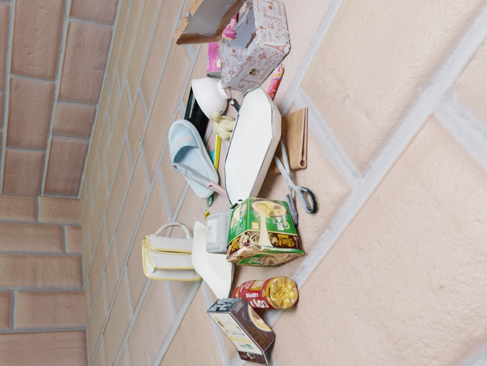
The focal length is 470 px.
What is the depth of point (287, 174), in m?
0.844
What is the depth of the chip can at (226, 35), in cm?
116.2
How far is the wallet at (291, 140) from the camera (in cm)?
88.7
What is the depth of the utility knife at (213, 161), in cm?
123.1
